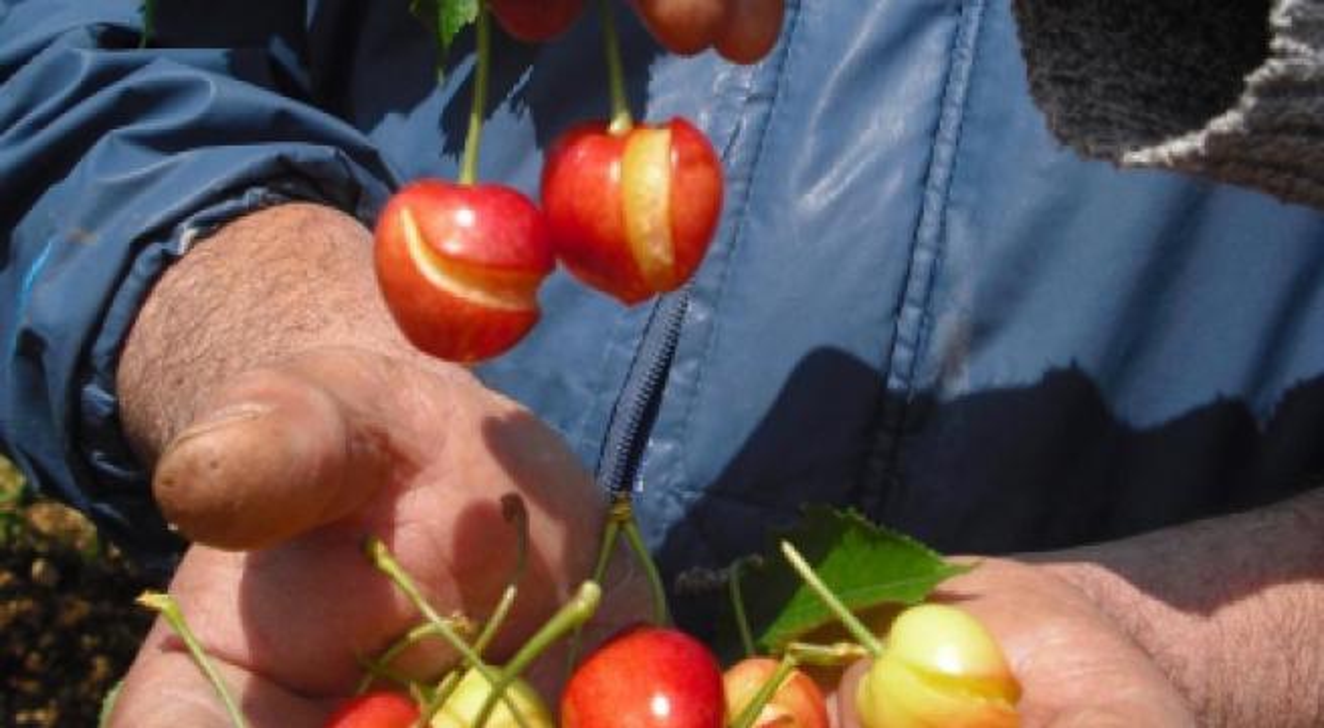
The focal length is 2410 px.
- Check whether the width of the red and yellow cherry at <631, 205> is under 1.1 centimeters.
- no
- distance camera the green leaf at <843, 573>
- 37.8 centimeters
